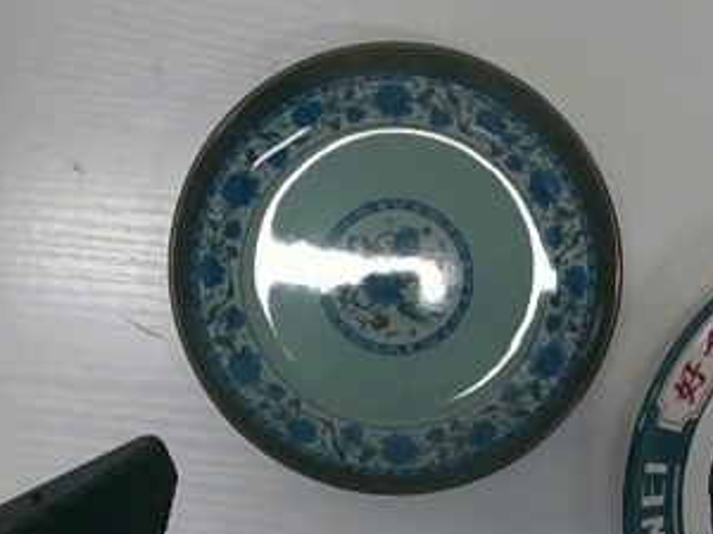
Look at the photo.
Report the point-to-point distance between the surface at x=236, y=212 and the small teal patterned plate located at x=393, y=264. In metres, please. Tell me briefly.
approx 0.055 metres
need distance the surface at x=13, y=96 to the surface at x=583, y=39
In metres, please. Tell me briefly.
My estimate is 0.195 metres.
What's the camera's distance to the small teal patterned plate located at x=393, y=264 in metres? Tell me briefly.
0.324 metres from the camera.
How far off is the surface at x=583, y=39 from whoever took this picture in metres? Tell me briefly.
Close to 0.328 metres.
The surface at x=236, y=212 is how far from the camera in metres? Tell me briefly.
That's 0.322 metres.
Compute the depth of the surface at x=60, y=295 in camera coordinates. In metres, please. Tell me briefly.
It's roughly 0.330 metres from the lens.
